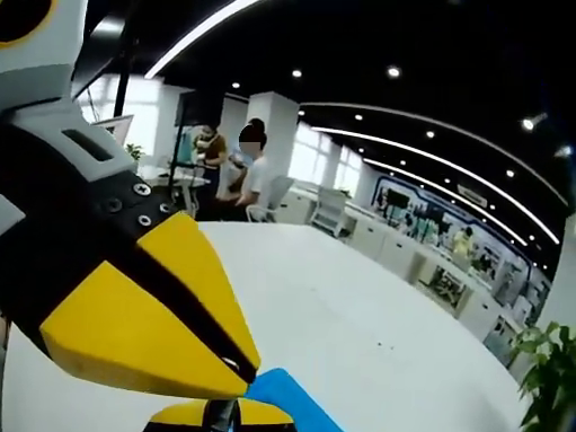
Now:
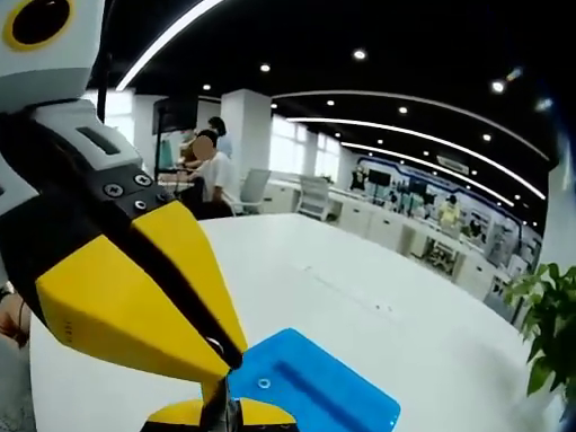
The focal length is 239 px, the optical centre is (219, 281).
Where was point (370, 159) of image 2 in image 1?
[390, 179]
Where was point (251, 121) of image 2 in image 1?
[277, 125]
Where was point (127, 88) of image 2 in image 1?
[156, 77]
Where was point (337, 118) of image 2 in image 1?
[363, 134]
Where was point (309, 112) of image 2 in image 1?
[335, 123]
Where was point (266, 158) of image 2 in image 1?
[287, 164]
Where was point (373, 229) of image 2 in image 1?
[385, 251]
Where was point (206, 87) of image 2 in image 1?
[235, 85]
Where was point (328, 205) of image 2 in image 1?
[342, 220]
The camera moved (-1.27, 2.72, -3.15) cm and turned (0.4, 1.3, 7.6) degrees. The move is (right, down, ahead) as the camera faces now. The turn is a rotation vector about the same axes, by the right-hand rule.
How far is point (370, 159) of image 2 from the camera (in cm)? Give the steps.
In image 1: (390, 179)
Lens distortion: too large to triangulate
Depth by eye ≈ 463.3 cm
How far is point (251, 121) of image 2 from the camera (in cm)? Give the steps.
In image 1: (277, 125)
Lens distortion: too large to triangulate
Depth by eye ≈ 317.8 cm
